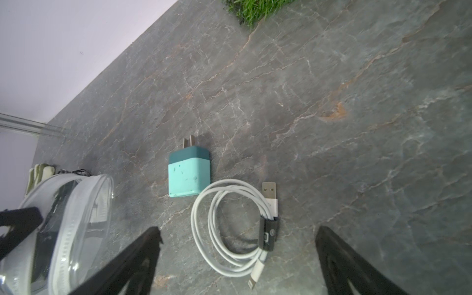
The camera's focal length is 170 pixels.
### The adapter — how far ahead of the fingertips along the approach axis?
0.07 m.

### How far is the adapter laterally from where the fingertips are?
0.05 m left.

